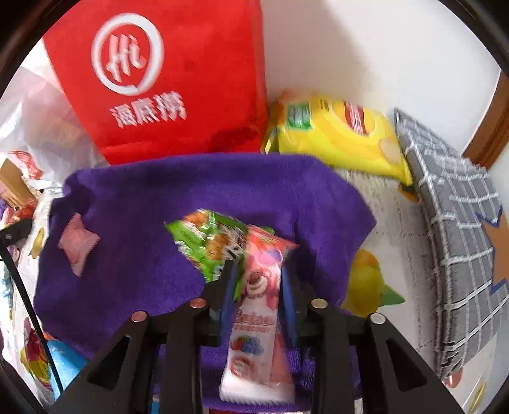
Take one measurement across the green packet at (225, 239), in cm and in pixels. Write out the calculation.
Actual size ≈ 4.5 cm
Edges: (194, 266), (244, 224)
Size in pixels = √((244 - 194)² + (266 - 224)²) = 65 px
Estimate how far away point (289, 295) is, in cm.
8.3
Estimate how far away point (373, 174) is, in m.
0.200
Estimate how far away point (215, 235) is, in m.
0.121
